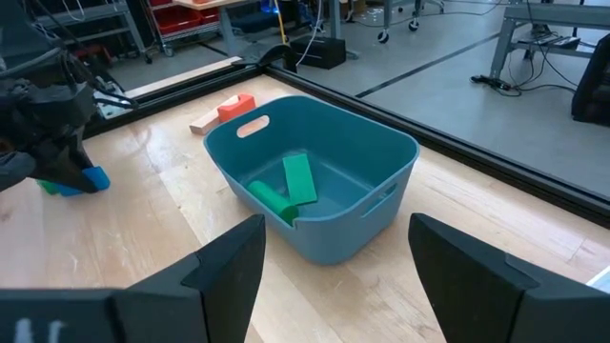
**Give me the depth of pixel column 83, row 88.**
Measured from the camera, pixel column 83, row 88 is 0.35 m away.

**Tell me the distance from the viewpoint to pixel column 509, row 22.**
Relative to the camera, pixel column 509, row 22 sits at a depth of 2.21 m.

**What's the spatial distance between pixel column 414, row 28 and pixel column 509, row 22?**
Pixel column 414, row 28 and pixel column 509, row 22 are 1.57 m apart.

